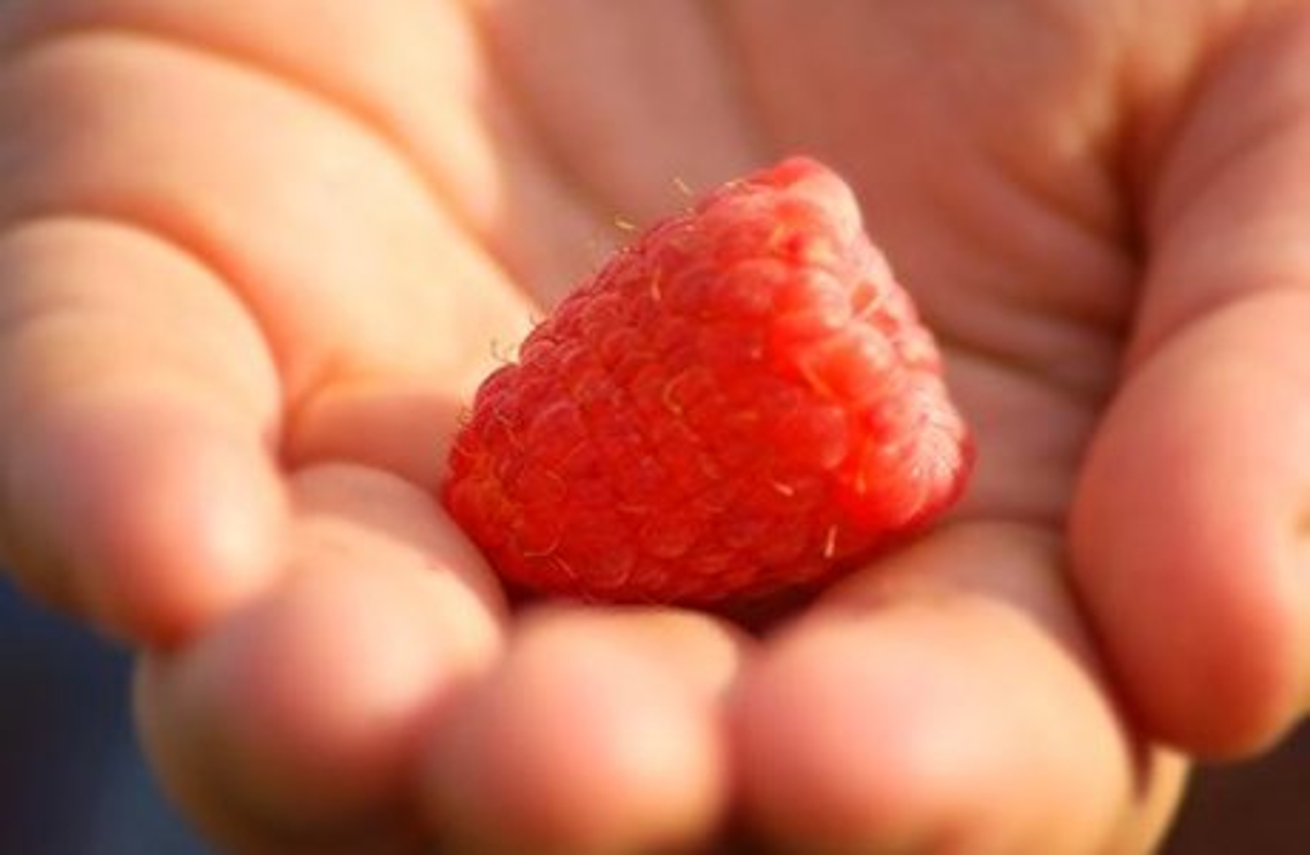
The real width of the red raspberry @ (713, 408) is roughly 2.1 cm.
